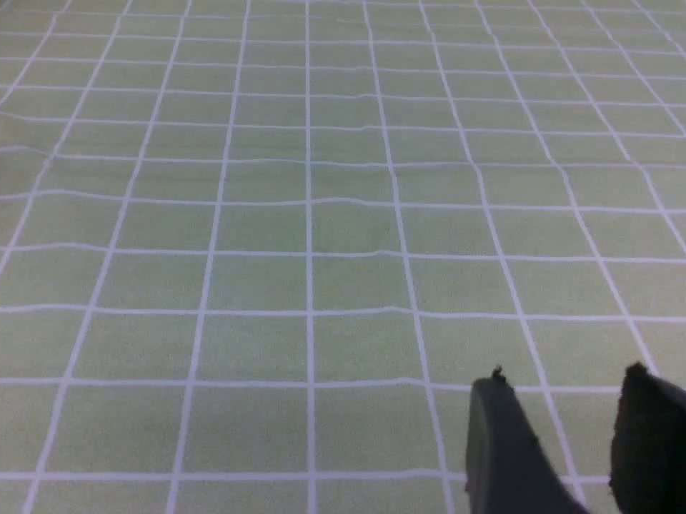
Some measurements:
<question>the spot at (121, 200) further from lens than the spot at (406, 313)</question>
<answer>yes</answer>
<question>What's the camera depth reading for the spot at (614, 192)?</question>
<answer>0.365 m</answer>
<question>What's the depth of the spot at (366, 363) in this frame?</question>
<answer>0.266 m</answer>
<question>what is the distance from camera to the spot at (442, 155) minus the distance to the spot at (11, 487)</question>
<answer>0.166 m</answer>
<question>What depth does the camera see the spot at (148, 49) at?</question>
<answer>0.466 m</answer>
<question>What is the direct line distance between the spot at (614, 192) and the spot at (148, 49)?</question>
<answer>0.326 m</answer>
